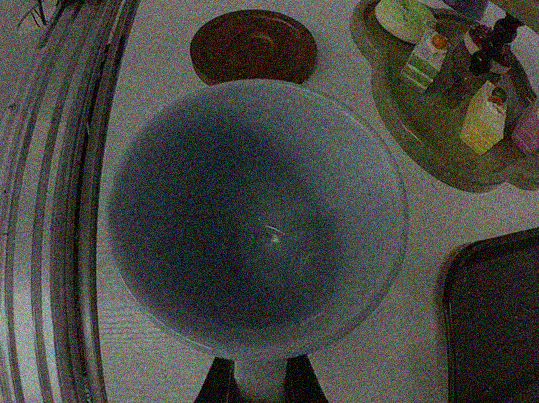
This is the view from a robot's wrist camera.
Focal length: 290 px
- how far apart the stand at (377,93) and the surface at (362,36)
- 6.8 centimetres
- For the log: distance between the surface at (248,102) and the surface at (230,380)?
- 8.7 centimetres
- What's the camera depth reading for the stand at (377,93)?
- 21.3 centimetres
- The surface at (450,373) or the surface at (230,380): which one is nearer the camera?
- the surface at (230,380)
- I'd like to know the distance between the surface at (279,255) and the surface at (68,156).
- 17.7 centimetres
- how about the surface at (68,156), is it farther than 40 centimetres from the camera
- no
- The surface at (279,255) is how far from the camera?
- 14.9 centimetres
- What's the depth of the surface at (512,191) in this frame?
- 19.9 centimetres
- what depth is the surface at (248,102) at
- 9.5 centimetres
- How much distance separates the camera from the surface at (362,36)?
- 23.0 centimetres
